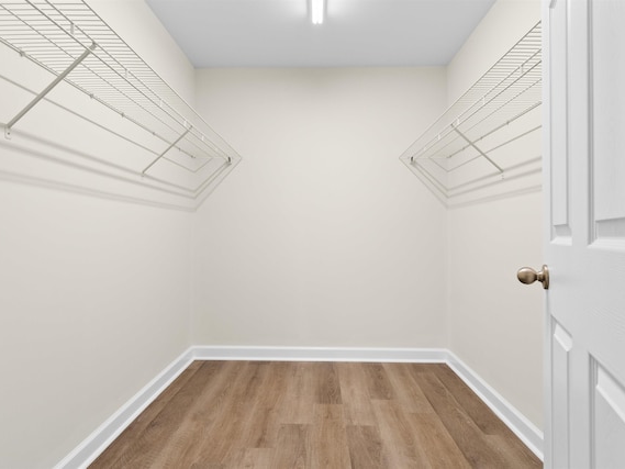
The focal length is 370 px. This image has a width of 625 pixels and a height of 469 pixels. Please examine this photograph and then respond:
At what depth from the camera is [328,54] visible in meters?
2.74

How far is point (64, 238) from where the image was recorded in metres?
1.46

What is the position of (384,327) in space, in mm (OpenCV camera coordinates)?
(572, 738, 2950)

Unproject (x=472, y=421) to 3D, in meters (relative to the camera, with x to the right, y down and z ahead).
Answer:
(0.84, 0.98, 1.96)

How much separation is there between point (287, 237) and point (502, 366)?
1688 millimetres

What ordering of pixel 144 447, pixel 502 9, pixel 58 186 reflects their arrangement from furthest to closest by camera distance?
pixel 502 9
pixel 144 447
pixel 58 186

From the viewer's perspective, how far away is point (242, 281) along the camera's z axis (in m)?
2.98

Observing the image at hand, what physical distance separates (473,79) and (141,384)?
2.78 m

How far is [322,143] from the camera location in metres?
2.94

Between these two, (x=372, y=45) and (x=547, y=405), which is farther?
(x=372, y=45)

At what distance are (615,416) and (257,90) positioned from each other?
2933 mm

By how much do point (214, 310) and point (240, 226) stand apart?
0.70 metres

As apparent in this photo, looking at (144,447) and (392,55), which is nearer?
(144,447)

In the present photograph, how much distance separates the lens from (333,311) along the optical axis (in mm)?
2958

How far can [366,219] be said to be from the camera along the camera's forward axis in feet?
9.64

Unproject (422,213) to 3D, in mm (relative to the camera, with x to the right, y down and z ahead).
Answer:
(863, -164, 2936)

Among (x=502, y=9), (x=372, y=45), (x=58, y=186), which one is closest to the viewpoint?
(x=58, y=186)

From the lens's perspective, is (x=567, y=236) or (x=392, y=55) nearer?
(x=567, y=236)

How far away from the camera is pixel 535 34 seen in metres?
1.70

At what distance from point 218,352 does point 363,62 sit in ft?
8.30

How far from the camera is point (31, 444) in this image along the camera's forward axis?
130 cm

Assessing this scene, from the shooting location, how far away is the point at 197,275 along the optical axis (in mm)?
3000

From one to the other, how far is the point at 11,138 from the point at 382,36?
2200 millimetres
